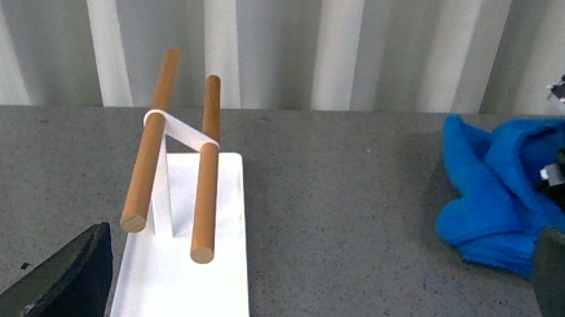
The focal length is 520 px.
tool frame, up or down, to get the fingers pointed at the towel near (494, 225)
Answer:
Move down.
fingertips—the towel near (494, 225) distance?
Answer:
37.9 cm in a straight line.
